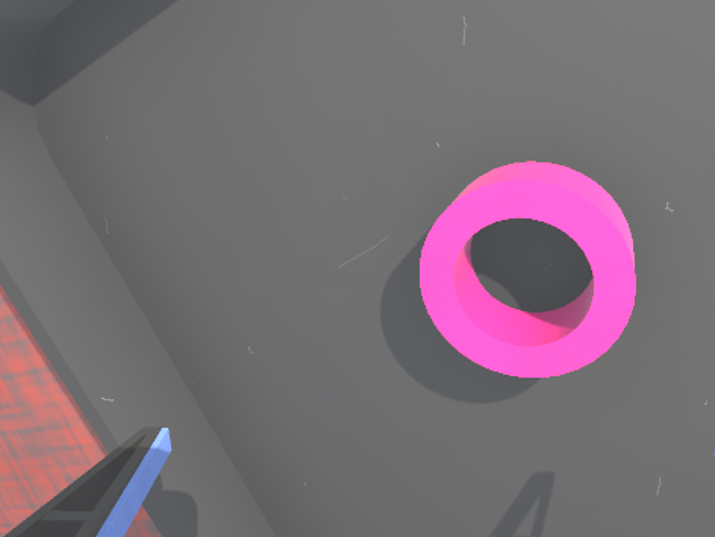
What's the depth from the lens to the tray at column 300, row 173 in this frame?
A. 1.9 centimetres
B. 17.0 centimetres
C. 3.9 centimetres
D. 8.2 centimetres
B. 17.0 centimetres
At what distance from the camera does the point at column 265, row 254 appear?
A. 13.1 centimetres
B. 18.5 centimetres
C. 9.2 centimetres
B. 18.5 centimetres
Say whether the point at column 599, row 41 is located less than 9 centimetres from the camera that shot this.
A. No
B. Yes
A. No
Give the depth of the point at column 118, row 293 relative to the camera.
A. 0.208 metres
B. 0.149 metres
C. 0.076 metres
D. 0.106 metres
A. 0.208 metres
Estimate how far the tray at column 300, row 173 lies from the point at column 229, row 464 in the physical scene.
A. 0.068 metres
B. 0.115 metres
B. 0.115 metres
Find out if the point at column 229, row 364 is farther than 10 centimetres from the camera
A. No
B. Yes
B. Yes
